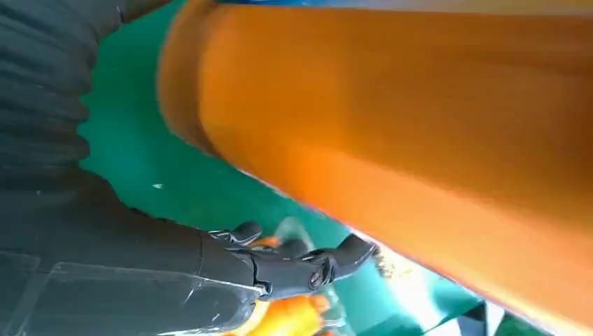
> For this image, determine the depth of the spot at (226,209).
0.262 metres
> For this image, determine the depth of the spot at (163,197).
0.232 metres
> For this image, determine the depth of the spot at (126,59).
0.169 metres
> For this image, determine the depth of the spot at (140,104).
0.186 metres
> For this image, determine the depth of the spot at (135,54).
0.169 metres
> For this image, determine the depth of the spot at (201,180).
0.236 metres
